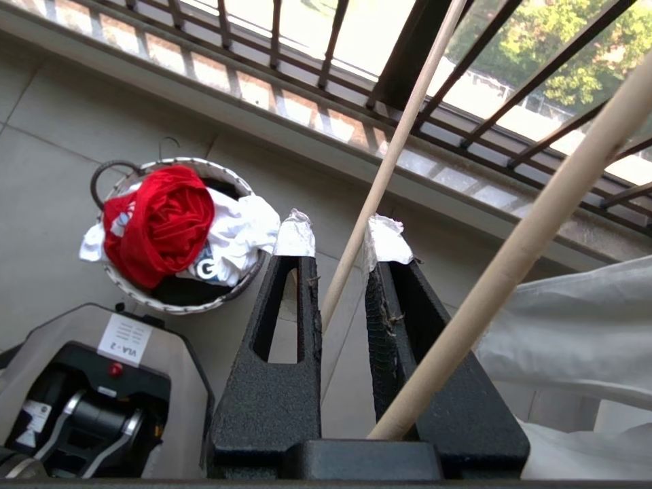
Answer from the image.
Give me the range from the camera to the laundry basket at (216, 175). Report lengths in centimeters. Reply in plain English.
In camera coordinates, the laundry basket at (216, 175) has a depth of 103.7 centimeters.
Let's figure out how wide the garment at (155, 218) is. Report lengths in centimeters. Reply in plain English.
The real-world width of the garment at (155, 218) is close to 24.9 centimeters.
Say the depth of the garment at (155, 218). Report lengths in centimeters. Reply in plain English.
The garment at (155, 218) lies at roughly 89.6 centimeters from the camera.
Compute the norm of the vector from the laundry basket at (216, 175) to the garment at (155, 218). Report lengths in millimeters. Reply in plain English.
Between the laundry basket at (216, 175) and the garment at (155, 218), the distance is 201 millimeters.
